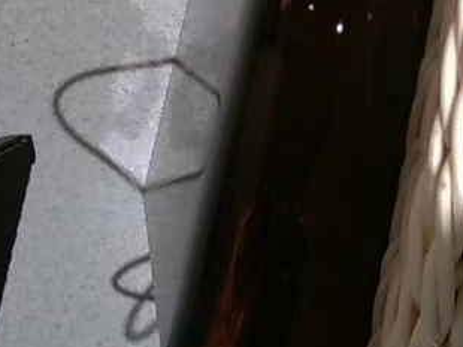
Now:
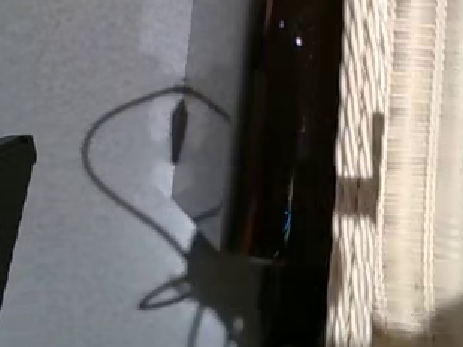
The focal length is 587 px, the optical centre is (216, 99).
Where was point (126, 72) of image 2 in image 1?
[106, 34]
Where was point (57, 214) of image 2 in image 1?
hidden
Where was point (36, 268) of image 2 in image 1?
out of view
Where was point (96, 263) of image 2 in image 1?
[45, 260]
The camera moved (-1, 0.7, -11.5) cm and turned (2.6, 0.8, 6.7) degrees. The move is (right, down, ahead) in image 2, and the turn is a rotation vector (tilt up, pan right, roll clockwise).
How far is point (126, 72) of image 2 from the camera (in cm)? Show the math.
Same point in image 1: (106, 34)
Lens distortion: small
Corrected for the turn = (106, 34) rotated by (-2.6, -0.8, -6.7) degrees = (93, 74)
Disparity in x = 93 - 126 = -33 px
Pixels from centre = 93 - 216 = -123 px
Depth = (focal length · move right - pixels from centre · move ahead) / disparity = (587 · (-1) - (-123) · (-11.5)) / (-33) = (-587 - 1414.5) / (-33) = -2001.5 / (-33) = 60.7 cm
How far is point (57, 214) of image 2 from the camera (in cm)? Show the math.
Same point in image 1: hidden, so can't triangulate
Depth by eye ≈ 60.5 cm
